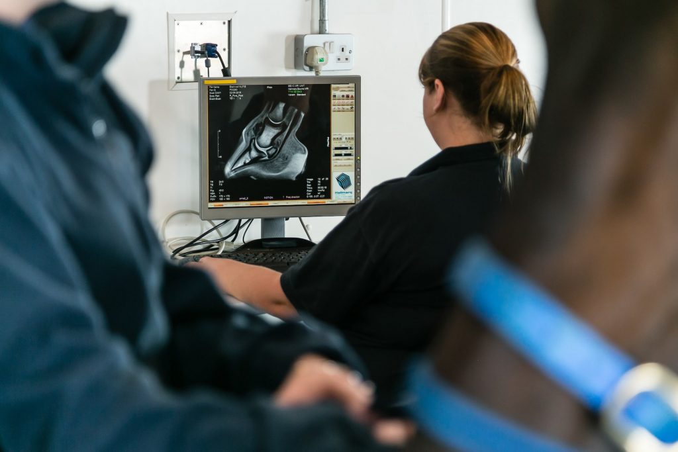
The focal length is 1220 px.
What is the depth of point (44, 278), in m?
1.407
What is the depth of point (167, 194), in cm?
305.6
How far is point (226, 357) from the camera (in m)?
1.554
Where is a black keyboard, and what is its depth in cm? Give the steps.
Location: (272, 252)
Edges: (212, 256), (310, 249)
Span in the image = sqrt((310 - 212)**2 + (256 - 249)**2) = 98 px
Real span ~ 23.2 cm
Depth = focal length * real span / span in the image = 1220 * 23.2 / 98 = 288.8 cm
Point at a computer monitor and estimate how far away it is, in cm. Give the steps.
Location: (279, 147)
Edges: (200, 159), (359, 134)
Span in the image = sqrt((359 - 200)**2 + (159 - 134)**2) = 161 px
Real span ~ 39.4 cm
Depth = focal length * real span / span in the image = 1220 * 39.4 / 161 = 298.6 cm
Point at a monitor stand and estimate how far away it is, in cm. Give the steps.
Location: (276, 236)
Edges: (243, 245), (314, 244)
Span in the image = sqrt((314 - 243)**2 + (245 - 244)**2) = 71 px
Real span ~ 17.6 cm
Depth = focal length * real span / span in the image = 1220 * 17.6 / 71 = 302.4 cm
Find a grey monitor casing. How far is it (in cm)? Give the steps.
Location: (275, 208)
Edges: (200, 210), (359, 94)
Span in the image = sqrt((359 - 200)**2 + (210 - 94)**2) = 197 px
Real span ~ 48.2 cm
Depth = focal length * real span / span in the image = 1220 * 48.2 / 197 = 298.5 cm
